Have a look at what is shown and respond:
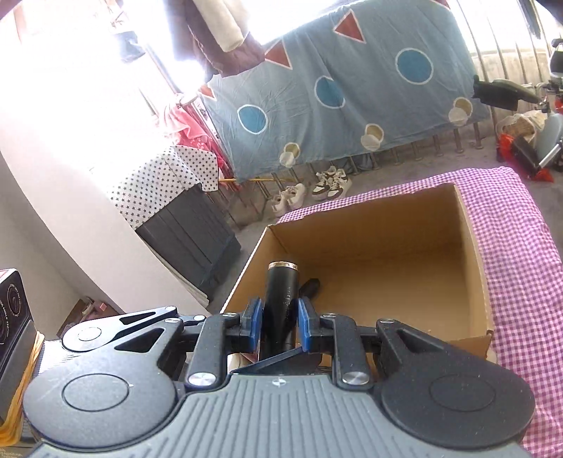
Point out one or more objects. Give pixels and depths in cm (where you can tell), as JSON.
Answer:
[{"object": "checked cloth", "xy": [521, 247]}, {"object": "black tube", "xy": [282, 299], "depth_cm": 14.0}, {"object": "open box", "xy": [472, 247], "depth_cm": 20.3}]

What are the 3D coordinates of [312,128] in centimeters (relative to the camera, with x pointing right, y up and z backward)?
(19.2, 66.3, -145.1)

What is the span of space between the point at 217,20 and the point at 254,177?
1.187m

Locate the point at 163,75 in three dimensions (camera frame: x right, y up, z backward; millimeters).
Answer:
(-977, 1383, -1731)

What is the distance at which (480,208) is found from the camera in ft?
1.103

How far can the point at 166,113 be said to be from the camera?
1.657 m

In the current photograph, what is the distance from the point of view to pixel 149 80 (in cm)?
170.2

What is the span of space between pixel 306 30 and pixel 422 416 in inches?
60.15

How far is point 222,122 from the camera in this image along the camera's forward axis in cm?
163.2

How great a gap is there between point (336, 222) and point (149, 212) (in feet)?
3.132

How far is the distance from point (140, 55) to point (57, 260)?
131.2 cm

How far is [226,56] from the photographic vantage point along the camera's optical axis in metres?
0.885

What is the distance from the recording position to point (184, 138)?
1.676 meters

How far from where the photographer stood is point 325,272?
0.425 m

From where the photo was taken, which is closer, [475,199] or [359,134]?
[475,199]

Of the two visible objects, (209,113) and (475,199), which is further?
(209,113)

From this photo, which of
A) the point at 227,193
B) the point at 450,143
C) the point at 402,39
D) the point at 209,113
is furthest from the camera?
the point at 227,193

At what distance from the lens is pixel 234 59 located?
36.23 inches
